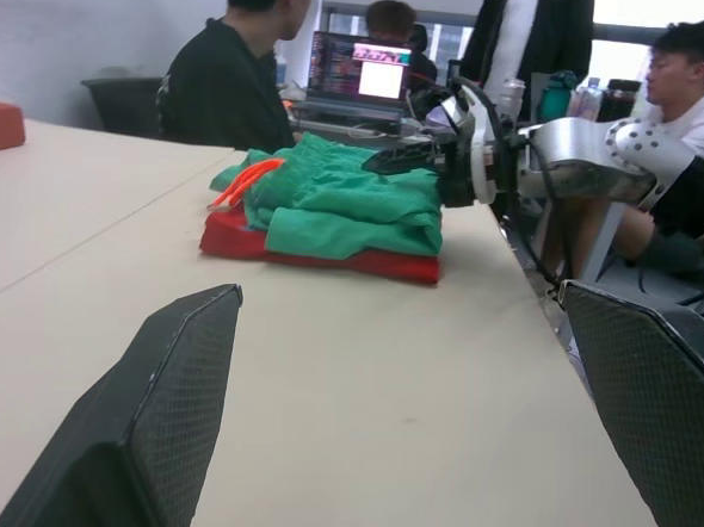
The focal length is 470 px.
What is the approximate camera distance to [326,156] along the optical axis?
1.625 ft

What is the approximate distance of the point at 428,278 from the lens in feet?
1.322

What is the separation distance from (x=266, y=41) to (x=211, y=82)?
0.522 feet

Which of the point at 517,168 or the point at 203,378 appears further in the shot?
the point at 517,168

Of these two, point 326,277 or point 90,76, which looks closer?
point 326,277

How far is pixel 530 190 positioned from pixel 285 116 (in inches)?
28.92

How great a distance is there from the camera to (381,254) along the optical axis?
40.9 cm

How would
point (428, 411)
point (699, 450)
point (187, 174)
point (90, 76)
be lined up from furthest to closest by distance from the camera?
1. point (90, 76)
2. point (187, 174)
3. point (428, 411)
4. point (699, 450)

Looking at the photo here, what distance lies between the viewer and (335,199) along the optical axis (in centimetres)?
42.0

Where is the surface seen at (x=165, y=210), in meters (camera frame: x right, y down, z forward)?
(-0.192, -0.055, 0.479)

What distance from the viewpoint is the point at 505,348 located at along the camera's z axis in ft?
1.071

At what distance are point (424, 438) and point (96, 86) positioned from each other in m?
0.940

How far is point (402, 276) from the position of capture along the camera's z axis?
0.407 metres

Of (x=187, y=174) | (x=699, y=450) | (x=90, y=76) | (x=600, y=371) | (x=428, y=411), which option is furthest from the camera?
(x=90, y=76)

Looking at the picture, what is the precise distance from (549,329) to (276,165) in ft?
0.935

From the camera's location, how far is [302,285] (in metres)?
0.369

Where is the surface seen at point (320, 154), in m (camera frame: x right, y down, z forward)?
(-0.034, -0.115, 0.494)

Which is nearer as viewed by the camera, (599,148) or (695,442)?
(695,442)

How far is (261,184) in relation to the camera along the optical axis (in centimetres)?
43.7

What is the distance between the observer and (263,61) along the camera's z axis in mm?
978

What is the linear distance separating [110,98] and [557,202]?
87.1 cm

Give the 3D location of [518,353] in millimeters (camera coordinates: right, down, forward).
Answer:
(114, 62, 324)

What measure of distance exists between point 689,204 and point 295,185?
0.328 meters
